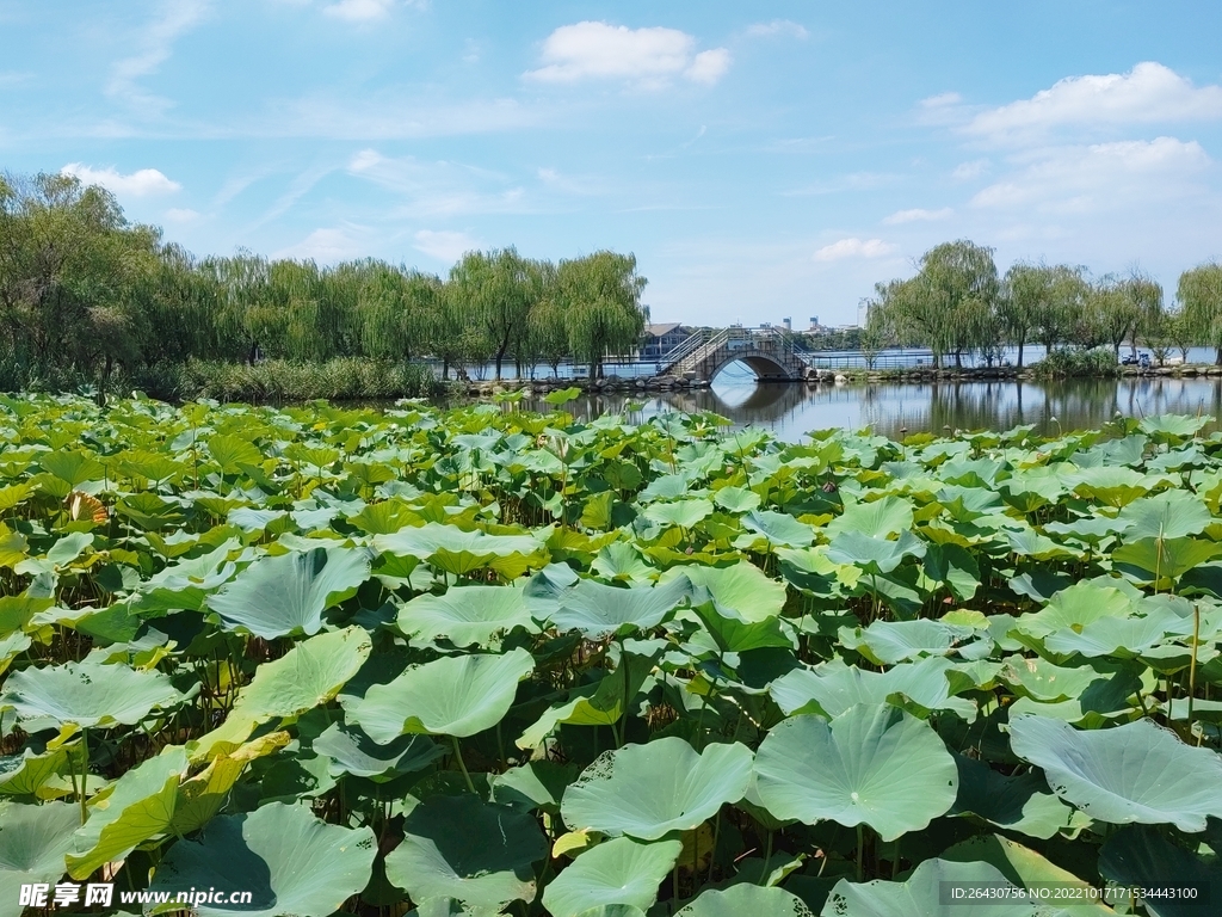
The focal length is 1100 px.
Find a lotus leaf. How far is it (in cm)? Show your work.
Location: (858, 770)
Endpoints: (755, 763), (956, 775)
Apparent size = sqrt((956 - 755)^2 + (775 - 763)^2) = 201 px
Actual size ≈ 48.8 cm
Depth = focal length * actual size / apparent size = 1100 * 48.8 / 201 = 267.1 cm
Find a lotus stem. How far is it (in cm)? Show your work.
Location: (1192, 662)
Endpoints: (1189, 733), (1198, 602)
Apparent size = sqrt((1198 - 1189)^2 + (733 - 602)^2) = 131 px
Actual size ≈ 36.1 cm
Depth = focal length * actual size / apparent size = 1100 * 36.1 / 131 = 303.1 cm
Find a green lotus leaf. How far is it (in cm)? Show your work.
Location: (869, 689)
Endpoints: (769, 689), (967, 685)
Apparent size = sqrt((967 - 769)^2 + (689 - 685)^2) = 198 px
Actual size ≈ 54.4 cm
Depth = focal length * actual size / apparent size = 1100 * 54.4 / 198 = 302.2 cm
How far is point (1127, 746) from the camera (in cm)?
271.0
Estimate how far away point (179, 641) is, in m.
3.811
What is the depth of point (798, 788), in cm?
263.9
